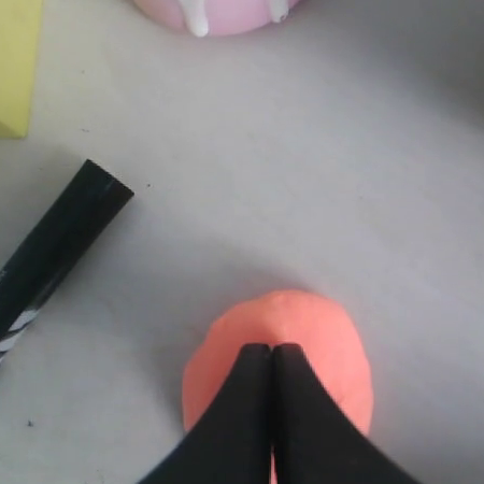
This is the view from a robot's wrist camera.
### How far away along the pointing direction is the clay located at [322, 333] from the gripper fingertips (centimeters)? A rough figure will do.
around 1 cm

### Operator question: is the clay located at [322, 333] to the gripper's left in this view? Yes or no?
no

